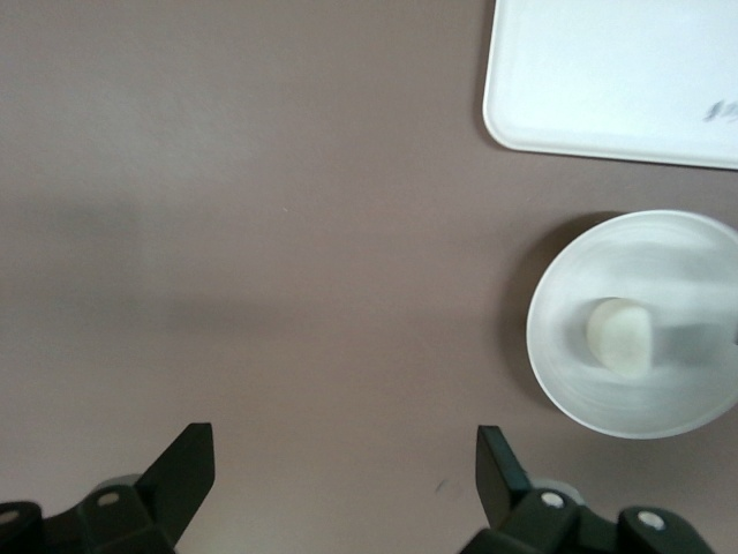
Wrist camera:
Tell me the along-axis distance from the gripper's tips to the plate near (680, 398). Say it as you would aloud.
Twenty-four centimetres
How far should you strafe to line up with the plate near (680, 398)? Say it as you would aloud.
Right: thirty centimetres
